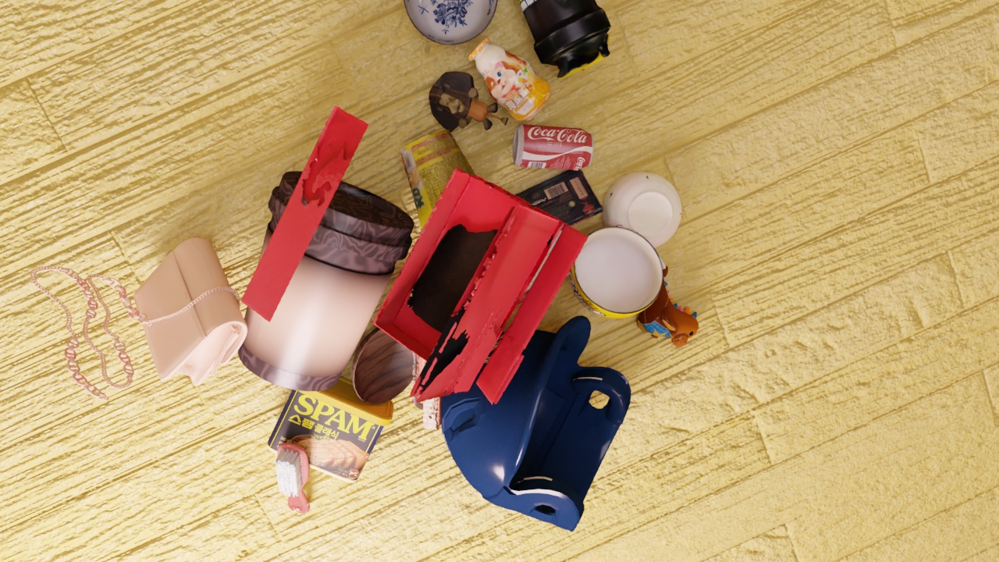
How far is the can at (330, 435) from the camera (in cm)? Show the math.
Edges: (284, 403), (375, 445)
Actual size ≈ 13.1 cm
Apparent size = √((375 − 284)² + (445 − 403)²) = 100 px
Focal length ≈ 720 px
Distance from the camera = focal length × actual size ÷ apparent size = 720 × 13.1 ÷ 100 = 94.3 cm
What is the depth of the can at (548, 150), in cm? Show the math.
Edges: (512, 145), (593, 151)
Actual size ≈ 10.3 cm
Apparent size = √((593 − 512)² + (151 − 145)²) = 81 px
Distance from the camera = focal length × actual size ÷ apparent size = 720 × 10.3 ÷ 81 = 91.6 cm
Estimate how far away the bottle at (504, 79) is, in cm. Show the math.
Edges: (476, 47), (539, 112)
Actual size ≈ 11.2 cm
Apparent size = √((539 − 476)² + (112 − 47)²) = 91 px
Distance from the camera = focal length × actual size ÷ apparent size = 720 × 11.2 ÷ 91 = 88.6 cm
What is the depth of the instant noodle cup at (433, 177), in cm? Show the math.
Edges: (447, 131), (422, 226)
Actual size ≈ 12.2 cm
Apparent size = √((447 − 422)² + (226 − 131)²) = 98 px
Distance from the camera = focal length × actual size ÷ apparent size = 720 × 12.2 ÷ 98 = 89.6 cm
